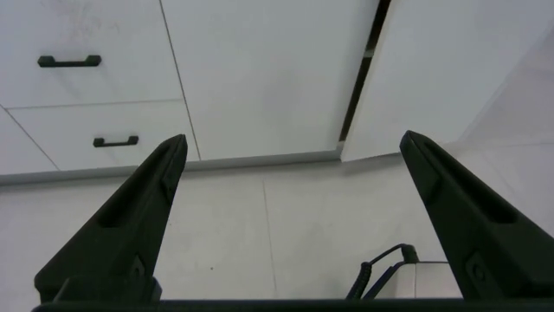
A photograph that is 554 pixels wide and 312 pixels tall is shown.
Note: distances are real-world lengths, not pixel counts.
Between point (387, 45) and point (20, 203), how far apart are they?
1.028m

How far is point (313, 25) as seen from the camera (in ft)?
1.788

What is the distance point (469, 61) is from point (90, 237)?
2.608ft

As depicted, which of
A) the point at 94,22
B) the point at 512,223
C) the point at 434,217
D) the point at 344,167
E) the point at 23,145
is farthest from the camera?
the point at 344,167

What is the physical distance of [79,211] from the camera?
2.569 feet

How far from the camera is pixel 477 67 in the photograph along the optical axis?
0.665 m

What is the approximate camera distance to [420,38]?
59.5 cm

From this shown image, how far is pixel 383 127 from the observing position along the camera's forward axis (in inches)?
30.94

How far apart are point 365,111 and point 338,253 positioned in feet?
1.230

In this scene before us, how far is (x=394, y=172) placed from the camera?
36.53 inches

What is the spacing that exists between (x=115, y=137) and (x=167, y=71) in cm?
23.4

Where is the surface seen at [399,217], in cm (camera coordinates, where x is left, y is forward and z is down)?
(-35.2, 82.6, 16.5)

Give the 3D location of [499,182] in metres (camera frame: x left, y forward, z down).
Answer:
(-0.723, 0.926, 0.073)

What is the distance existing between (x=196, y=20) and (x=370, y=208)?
0.661 m

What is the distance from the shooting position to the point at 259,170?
90.2 centimetres

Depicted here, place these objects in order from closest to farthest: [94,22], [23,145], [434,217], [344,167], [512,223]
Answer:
[512,223], [434,217], [94,22], [23,145], [344,167]

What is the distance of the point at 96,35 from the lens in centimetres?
50.0

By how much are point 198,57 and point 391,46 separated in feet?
1.311

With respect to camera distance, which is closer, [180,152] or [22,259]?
[180,152]

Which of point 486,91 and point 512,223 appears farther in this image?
point 486,91

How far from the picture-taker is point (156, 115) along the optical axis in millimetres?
647

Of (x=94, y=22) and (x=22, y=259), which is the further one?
(x=22, y=259)

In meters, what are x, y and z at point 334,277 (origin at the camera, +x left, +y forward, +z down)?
(-0.141, 0.709, 0.293)
